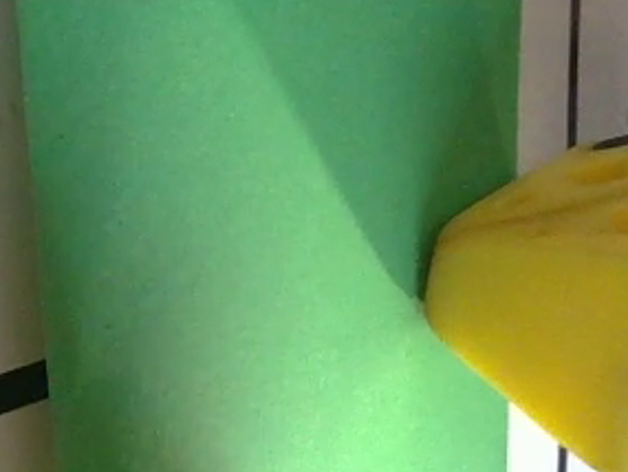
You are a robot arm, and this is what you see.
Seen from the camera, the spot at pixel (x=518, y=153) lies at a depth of 151 mm.
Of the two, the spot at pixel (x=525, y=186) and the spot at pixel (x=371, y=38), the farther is the spot at pixel (x=525, y=186).
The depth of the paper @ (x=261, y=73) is 103 mm.
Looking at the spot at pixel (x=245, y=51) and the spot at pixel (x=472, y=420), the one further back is the spot at pixel (x=472, y=420).
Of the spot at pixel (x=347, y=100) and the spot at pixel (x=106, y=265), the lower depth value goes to the spot at pixel (x=106, y=265).
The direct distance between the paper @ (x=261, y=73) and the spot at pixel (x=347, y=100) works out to 16 mm.
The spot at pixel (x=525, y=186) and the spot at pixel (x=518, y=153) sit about 14 mm from each other.
